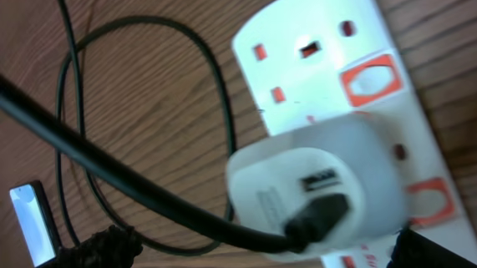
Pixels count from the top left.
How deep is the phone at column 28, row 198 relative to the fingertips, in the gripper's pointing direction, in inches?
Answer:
Roughly 7.5 in.
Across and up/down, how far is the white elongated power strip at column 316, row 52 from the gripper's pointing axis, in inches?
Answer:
The gripper should go 0.9 in to the right and 2.3 in up.
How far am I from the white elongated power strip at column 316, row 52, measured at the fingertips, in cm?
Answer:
The gap is 8.0 cm.
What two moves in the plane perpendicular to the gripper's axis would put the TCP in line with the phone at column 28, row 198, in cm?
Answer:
In the gripper's own frame, pointing the fingers straight at the phone at column 28, row 198 calls for a shift of 28.2 cm to the left and 12.1 cm down.
